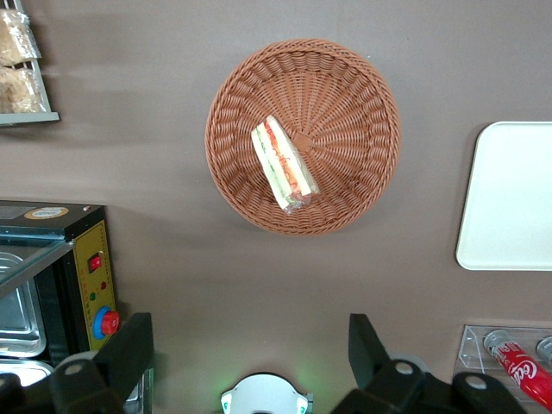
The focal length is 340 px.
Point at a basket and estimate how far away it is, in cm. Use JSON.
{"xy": [329, 98], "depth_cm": 51.7}
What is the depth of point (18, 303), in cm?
54.8
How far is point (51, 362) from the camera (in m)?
0.565
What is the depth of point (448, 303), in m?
0.646
